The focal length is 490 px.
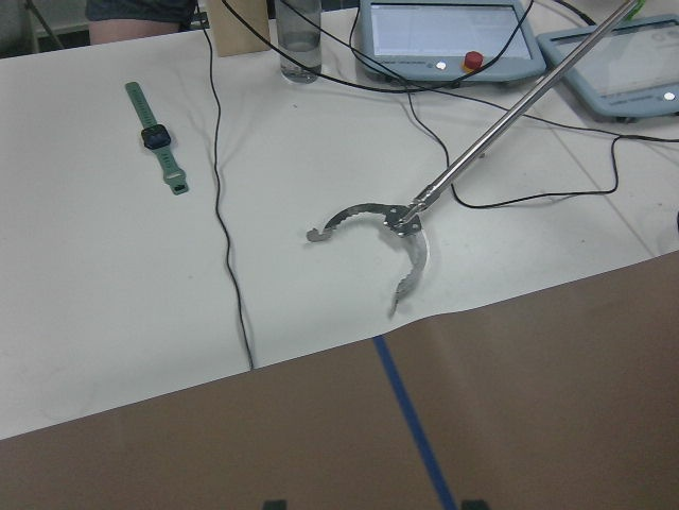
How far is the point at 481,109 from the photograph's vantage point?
78.2cm

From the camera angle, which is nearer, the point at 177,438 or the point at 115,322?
the point at 177,438

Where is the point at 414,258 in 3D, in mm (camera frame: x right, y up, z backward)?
(94, -1, -623)

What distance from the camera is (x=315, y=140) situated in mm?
734

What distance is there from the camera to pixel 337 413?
0.409 meters

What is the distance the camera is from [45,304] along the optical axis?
1.893 feet

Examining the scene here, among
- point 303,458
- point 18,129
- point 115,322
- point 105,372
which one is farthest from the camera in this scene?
point 18,129

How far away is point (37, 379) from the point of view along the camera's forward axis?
1.727 feet

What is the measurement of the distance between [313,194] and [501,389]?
1.198ft

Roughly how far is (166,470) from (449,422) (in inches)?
8.99

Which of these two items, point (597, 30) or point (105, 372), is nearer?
point (105, 372)

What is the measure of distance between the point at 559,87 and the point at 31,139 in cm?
83.2

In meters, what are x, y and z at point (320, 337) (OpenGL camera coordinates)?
(-0.022, -0.090, -0.561)

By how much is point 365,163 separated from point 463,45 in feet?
0.980

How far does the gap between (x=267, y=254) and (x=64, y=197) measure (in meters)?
0.295

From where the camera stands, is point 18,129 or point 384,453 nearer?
point 384,453

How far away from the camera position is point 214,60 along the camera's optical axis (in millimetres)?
832

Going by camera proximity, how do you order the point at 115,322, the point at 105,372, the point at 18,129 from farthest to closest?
the point at 18,129 > the point at 115,322 > the point at 105,372

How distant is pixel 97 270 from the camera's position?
60.3 centimetres

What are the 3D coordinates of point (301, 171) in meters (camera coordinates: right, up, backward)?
(-0.054, 0.122, -0.698)

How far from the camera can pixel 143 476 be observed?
0.379 metres

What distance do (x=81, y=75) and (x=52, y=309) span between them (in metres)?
0.431

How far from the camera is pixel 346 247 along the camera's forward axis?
0.630m
